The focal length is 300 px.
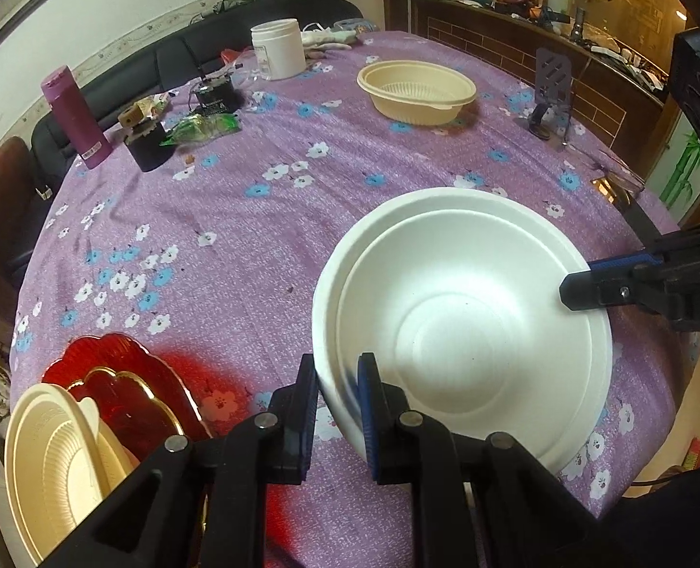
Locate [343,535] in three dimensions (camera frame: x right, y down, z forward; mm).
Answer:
(-2, 140, 120)

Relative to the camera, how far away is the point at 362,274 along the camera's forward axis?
145mm

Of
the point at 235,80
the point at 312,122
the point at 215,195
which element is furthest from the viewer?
the point at 235,80

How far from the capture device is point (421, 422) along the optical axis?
7.6cm

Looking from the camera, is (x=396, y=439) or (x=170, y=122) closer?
(x=396, y=439)

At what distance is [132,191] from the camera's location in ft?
0.953

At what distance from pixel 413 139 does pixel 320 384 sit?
0.280m

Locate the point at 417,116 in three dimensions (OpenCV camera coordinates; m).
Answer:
(0.075, -0.184, 0.282)

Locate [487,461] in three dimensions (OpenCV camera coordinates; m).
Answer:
(0.037, 0.046, 0.061)

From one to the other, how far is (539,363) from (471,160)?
0.216 metres

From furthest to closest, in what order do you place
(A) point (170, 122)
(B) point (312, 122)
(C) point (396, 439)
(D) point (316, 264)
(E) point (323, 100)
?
(A) point (170, 122) > (E) point (323, 100) > (B) point (312, 122) > (D) point (316, 264) > (C) point (396, 439)

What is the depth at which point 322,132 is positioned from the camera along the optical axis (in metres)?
0.297

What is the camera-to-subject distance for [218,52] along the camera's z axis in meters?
0.942

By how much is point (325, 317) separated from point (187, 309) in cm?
14.0

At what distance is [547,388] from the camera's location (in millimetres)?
130

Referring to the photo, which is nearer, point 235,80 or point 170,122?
point 170,122

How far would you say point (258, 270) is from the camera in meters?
0.217

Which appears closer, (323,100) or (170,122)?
(323,100)

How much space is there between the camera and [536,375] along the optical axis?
5.48 inches

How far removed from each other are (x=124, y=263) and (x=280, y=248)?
170mm

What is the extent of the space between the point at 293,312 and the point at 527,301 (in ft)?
0.497

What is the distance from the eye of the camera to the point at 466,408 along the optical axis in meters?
0.147

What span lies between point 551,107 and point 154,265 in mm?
490
